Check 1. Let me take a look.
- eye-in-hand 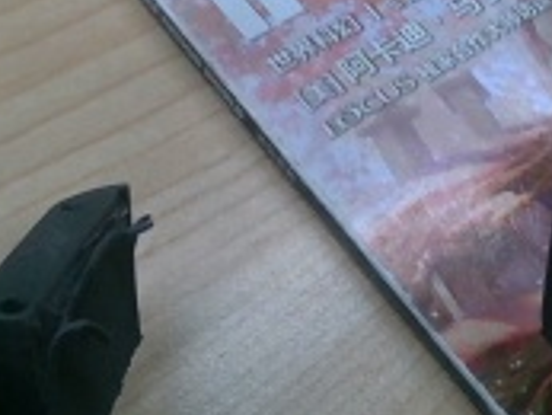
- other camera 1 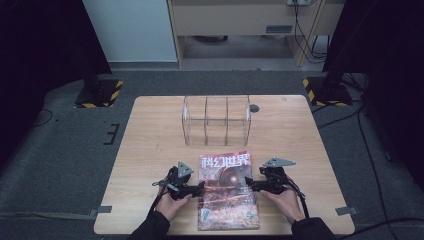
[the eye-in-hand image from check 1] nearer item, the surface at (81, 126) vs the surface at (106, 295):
The surface at (106, 295).
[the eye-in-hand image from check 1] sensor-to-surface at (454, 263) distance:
11.8 centimeters.
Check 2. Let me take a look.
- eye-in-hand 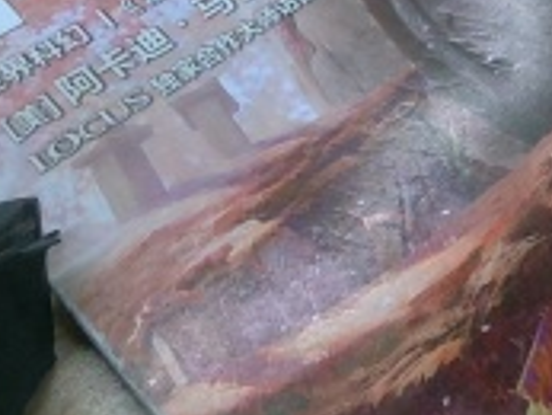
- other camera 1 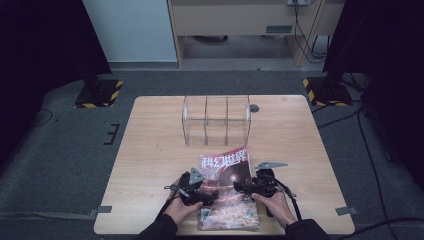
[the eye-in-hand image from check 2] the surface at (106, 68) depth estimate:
11.5 centimeters.
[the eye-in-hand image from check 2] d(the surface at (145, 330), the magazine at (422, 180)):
4.9 centimeters.
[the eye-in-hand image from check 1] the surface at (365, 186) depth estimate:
12.4 centimeters.
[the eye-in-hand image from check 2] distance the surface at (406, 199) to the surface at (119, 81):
5.0 centimeters.
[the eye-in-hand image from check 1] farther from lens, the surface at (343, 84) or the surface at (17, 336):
The surface at (343, 84).
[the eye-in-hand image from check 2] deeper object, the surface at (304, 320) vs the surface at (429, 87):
The surface at (429, 87).
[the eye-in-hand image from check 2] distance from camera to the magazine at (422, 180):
11.0 centimeters.
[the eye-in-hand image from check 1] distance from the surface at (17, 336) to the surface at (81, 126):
7.6 centimeters.
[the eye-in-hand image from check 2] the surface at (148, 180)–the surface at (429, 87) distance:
5.0 centimeters.
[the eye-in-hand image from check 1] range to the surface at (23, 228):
12.3 centimeters.
